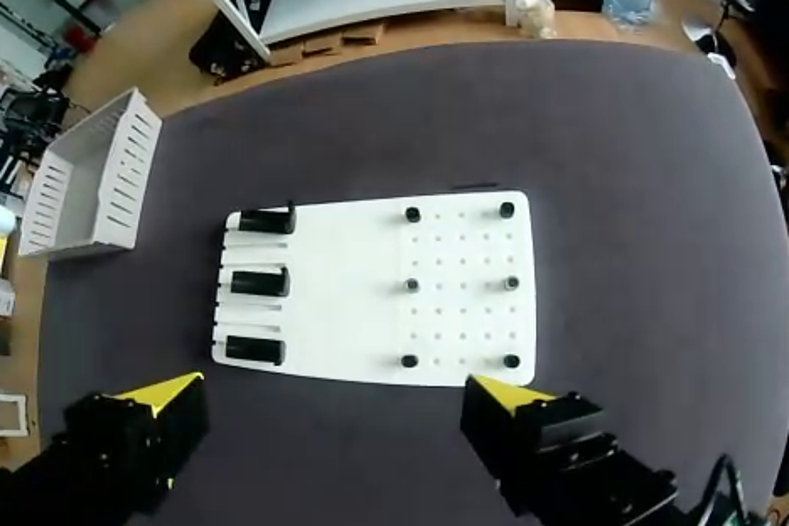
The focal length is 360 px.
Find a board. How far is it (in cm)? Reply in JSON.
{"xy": [459, 287], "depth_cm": 27.5}
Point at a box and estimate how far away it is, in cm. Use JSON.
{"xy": [105, 177], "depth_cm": 37.6}
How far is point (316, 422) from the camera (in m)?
0.292
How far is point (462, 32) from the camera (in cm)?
120.4
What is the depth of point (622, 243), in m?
0.237
